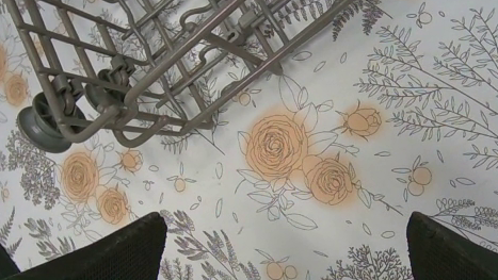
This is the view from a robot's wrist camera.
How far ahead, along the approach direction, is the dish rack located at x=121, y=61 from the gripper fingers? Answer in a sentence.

For the fingertips to be even with the dish rack, the arm must advance 13.8 centimeters.

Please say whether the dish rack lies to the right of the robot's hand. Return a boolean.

False

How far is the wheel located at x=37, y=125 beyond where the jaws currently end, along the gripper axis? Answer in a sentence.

To be level with the wheel located at x=37, y=125, the gripper must still advance 7.0 centimeters.

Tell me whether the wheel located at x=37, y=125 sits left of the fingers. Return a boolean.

True

